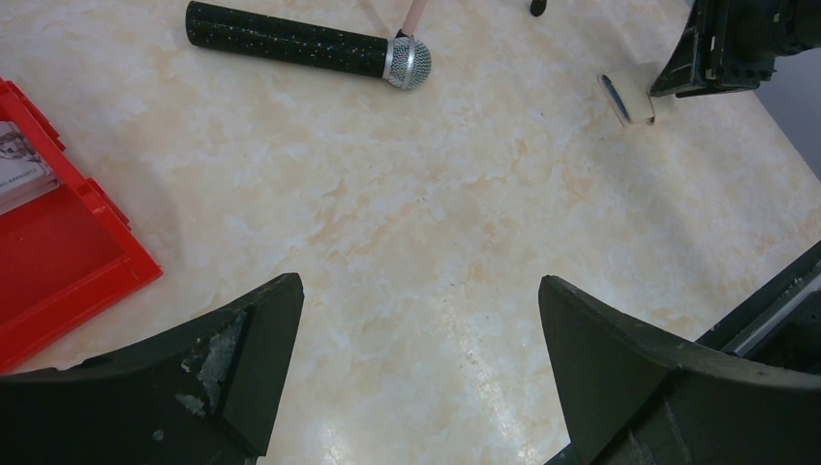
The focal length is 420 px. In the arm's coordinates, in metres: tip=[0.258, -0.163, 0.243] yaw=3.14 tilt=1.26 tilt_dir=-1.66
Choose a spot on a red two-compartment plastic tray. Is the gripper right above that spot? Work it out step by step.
Red two-compartment plastic tray: at (76, 262)
Where the gripper would land: (350, 352)
Error right in the image ≈ -0.216 m
Error up in the image ≈ 0.061 m
Image right, in the arm's axes = (cos(yaw), sin(yaw)) = (cos(3.14), sin(3.14)) = (-1.000, 0.002)
Image up, in the arm's axes = (-sin(yaw), cos(yaw)) = (-0.002, -1.000)
Move = error right * image right + error up * image up = -0.216 * (-1.000, 0.002) + 0.061 * (-0.002, -1.000) = (0.216, -0.061) m
Target = tip + move = (0.258, -0.163) + (0.216, -0.061) = (0.474, -0.224) m
Distance to move = sqrt(0.216^2 + (-0.061)^2) = 0.224 m
Lined up (within 0.02 m)? 0.224 >= 0.02, so no
